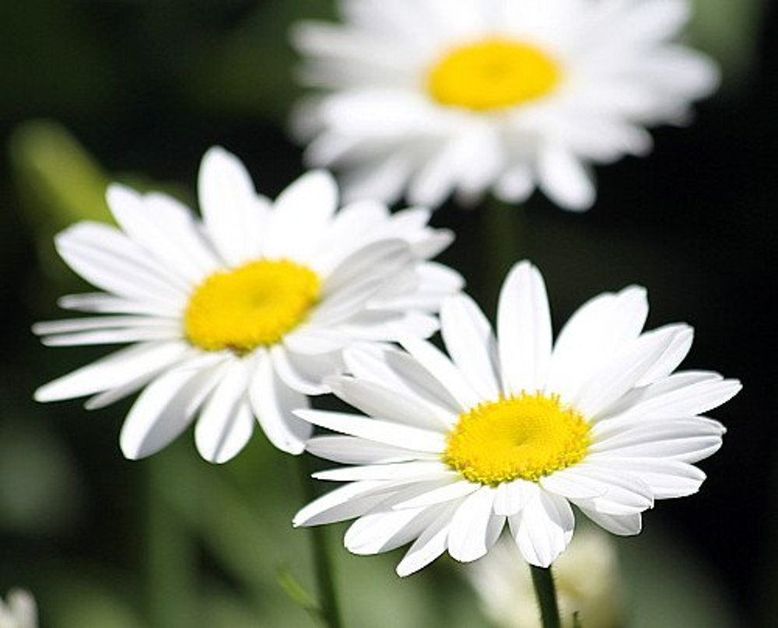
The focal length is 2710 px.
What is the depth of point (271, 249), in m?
0.338
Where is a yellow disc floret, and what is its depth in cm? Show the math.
Pixel: (517, 439)
Opposite edges: (444, 451), (589, 427)
Span in pixels = √((589 − 444)² + (451 − 427)²) = 147 px
True span ≈ 1.6 cm
Depth = focal length × true span / span in pixels = 2710 × 1.6 / 147 = 29.5 cm
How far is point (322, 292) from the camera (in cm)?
32.5
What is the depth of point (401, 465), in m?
0.288
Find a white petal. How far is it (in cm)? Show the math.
Pixel: (114, 370)
Opposite edges: (35, 396), (187, 347)
Span in pixels = √((187 − 35)² + (396 − 347)²) = 160 px
True span ≈ 1.9 cm
Depth = focal length × true span / span in pixels = 2710 × 1.9 / 160 = 32.2 cm
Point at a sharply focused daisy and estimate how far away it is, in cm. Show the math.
Pixel: (515, 430)
Opposite edges: (316, 476), (739, 383)
Span in pixels = √((739 − 316)² + (476 − 383)²) = 433 px
True span ≈ 4.6 cm
Depth = focal length × true span / span in pixels = 2710 × 4.6 / 433 = 28.8 cm
